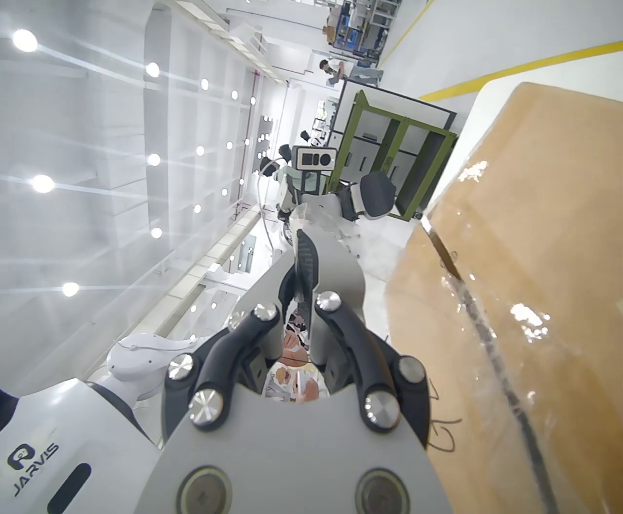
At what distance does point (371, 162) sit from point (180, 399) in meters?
1.902

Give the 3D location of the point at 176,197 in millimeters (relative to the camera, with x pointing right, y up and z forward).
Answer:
(-2747, 1035, 4940)

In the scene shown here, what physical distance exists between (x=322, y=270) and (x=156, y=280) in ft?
18.997

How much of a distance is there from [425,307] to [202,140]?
19.725 feet

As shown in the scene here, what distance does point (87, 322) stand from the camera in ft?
12.141

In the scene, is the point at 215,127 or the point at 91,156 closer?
the point at 91,156

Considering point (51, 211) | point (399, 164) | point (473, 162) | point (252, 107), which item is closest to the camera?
point (473, 162)

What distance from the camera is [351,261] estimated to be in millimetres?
100

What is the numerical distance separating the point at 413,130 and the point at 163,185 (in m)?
4.683

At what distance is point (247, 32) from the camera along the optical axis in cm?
454.2

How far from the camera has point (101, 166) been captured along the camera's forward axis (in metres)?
3.375

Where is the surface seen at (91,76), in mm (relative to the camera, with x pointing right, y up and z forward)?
(-2894, 2310, 2864)

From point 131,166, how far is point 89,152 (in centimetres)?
69.8

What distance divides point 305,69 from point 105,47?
4.256m

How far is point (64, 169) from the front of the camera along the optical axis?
2.921m

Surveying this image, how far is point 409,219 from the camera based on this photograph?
172.6 cm

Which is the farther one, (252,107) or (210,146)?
(252,107)

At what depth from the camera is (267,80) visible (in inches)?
243.50

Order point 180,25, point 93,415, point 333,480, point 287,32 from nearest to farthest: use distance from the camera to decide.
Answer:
point 333,480
point 93,415
point 180,25
point 287,32

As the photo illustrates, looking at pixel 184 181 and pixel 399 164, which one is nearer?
pixel 399 164

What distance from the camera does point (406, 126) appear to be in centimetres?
141.1

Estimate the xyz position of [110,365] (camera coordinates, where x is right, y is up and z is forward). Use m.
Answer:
(-0.400, -0.249, 0.452)

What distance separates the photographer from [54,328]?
320.8cm
